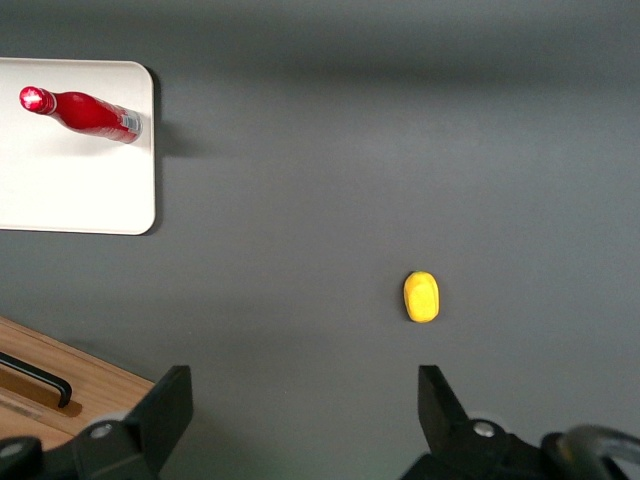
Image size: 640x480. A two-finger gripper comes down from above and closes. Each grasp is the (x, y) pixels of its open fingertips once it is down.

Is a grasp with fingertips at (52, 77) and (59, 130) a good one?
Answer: Yes

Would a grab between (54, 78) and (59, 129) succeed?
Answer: Yes

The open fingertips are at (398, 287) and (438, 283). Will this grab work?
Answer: Yes

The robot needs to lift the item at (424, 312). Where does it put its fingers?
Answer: [[397, 298], [441, 290]]

